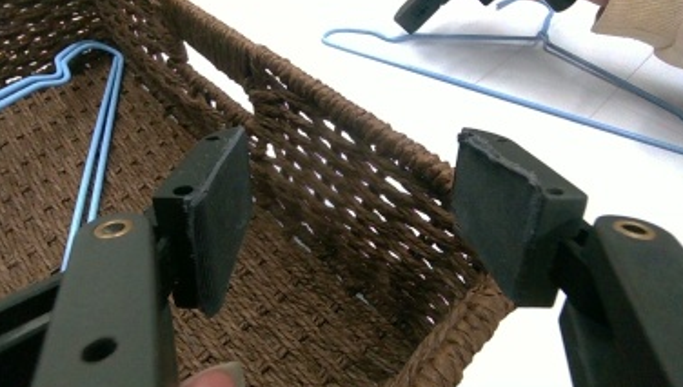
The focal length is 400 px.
> Going by depth from the camera, is the point at <307, 353> the nearer one relative to the basket at <349, 157>? Reply YES or NO.
NO
> How distant is the basket at <349, 157> from the point at <507, 253>?
9 centimetres
> closest to cam between the point at <656, 13> and the point at <603, 229>?
the point at <603, 229>
> what's the gap in depth from the point at <507, 253> to the point at <333, 358>
12 centimetres
> how far away is the point at <129, 293> from the point at <656, 13>
39 centimetres
> Which object lies further away from the lens, the point at <129, 293> or the point at <436, 317>?
the point at <436, 317>
> how far is it the point at <436, 317> to the point at <333, 358>
6 centimetres
